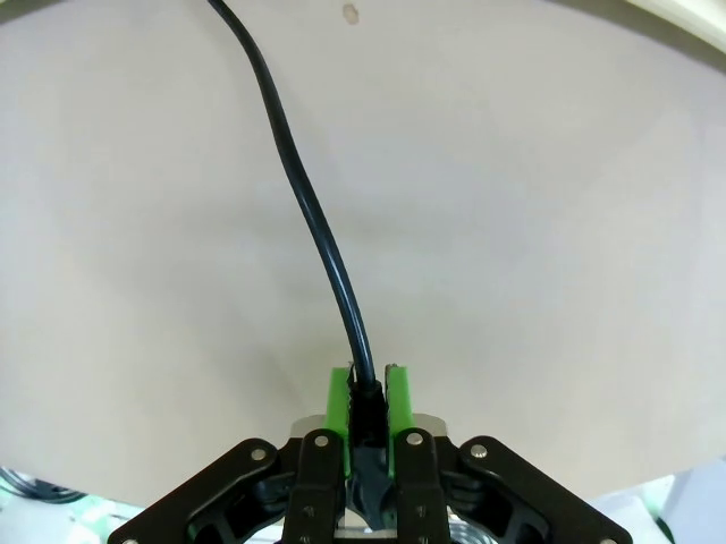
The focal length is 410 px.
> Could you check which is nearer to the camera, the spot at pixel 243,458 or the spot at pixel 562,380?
The spot at pixel 243,458
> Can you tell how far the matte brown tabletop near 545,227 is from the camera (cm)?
25.2 cm
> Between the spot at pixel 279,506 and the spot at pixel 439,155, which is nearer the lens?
The spot at pixel 279,506
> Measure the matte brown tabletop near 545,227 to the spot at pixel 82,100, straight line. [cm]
32.8 cm
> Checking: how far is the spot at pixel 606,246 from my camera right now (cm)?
25.7 cm
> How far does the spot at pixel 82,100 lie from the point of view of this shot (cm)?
21.5 cm
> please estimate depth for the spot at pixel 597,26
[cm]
23.3 cm
